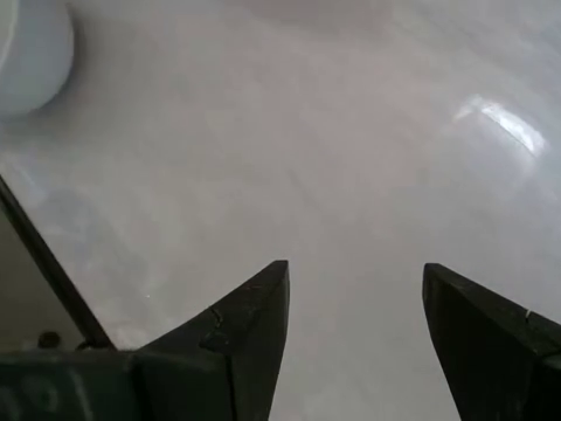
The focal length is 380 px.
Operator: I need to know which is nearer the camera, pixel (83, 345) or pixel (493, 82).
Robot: Going with pixel (493, 82).
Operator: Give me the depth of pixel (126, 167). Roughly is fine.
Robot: Approximately 35 cm.
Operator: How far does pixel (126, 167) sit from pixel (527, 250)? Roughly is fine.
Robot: Roughly 32 cm in a straight line.
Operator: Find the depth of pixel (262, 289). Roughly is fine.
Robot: The depth is 8 cm.
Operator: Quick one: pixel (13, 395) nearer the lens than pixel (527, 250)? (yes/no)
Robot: Yes
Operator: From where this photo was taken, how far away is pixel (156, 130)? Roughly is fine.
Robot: Somewhere near 33 cm.
